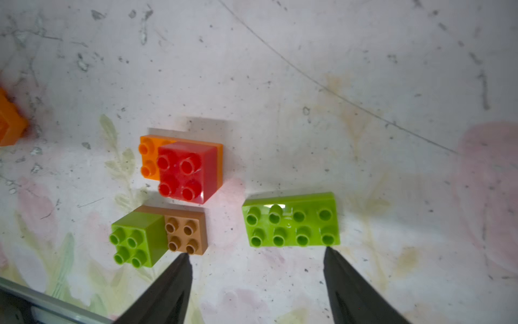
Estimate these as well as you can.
The gap from the gripper tips to the long green lego brick at (294, 220) is around 3.6 cm.
